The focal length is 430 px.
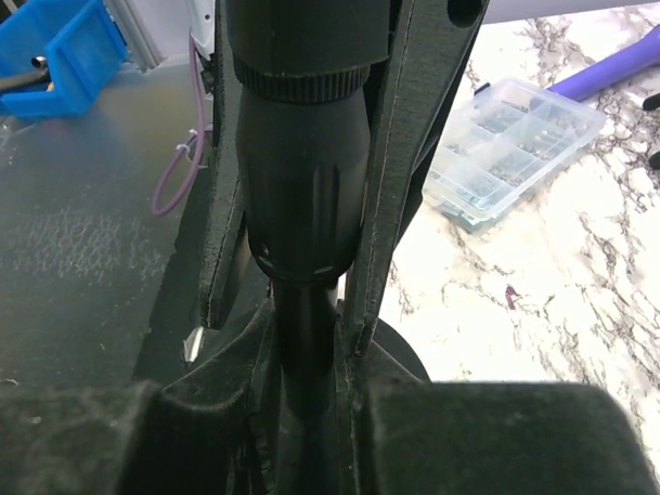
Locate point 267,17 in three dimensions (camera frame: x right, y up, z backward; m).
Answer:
(-0.009, 0.035, -0.064)

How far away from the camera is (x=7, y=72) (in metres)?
0.73

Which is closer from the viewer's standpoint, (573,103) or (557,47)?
(573,103)

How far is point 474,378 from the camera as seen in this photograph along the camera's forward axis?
0.35m

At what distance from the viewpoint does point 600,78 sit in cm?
52.4

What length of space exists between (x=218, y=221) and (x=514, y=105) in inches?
20.12

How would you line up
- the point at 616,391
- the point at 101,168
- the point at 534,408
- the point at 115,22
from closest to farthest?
the point at 534,408, the point at 616,391, the point at 101,168, the point at 115,22

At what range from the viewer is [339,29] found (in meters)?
0.07

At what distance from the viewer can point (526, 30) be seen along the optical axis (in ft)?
2.19

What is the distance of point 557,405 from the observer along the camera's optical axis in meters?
0.03

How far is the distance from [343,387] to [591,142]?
1.765 ft

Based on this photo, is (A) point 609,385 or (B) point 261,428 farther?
(A) point 609,385

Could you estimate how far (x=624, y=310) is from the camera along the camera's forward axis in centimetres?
36.5

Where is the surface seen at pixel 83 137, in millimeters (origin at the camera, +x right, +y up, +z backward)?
(-397, 178, -683)

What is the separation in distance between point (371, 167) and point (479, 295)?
33.6 centimetres

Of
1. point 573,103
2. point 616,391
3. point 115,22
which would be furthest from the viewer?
point 115,22

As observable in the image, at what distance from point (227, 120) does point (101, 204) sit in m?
0.56

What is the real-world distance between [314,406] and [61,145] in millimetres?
731

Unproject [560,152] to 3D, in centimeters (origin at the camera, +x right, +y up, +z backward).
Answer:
(23.7, 9.8, -43.5)

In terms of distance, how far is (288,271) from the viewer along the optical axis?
98 millimetres

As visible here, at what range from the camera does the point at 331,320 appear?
11.5cm

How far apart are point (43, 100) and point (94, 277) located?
387 millimetres

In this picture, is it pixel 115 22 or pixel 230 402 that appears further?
pixel 115 22
